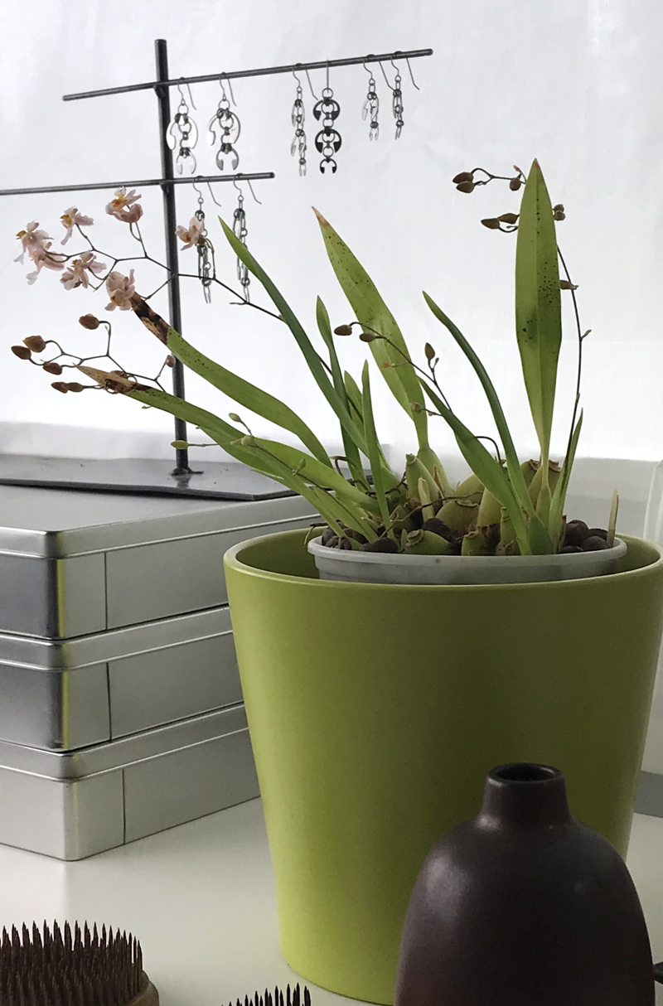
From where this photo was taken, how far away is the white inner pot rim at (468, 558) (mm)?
Approx. 792 mm
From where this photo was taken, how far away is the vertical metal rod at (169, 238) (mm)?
Approx. 1117 mm
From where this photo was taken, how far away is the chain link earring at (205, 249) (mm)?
Approx. 1028 mm
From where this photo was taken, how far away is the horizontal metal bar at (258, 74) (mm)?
Approx. 1097 mm
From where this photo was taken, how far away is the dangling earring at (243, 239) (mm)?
Approx. 1164 mm
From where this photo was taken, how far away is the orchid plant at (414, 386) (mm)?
Approx. 870 mm
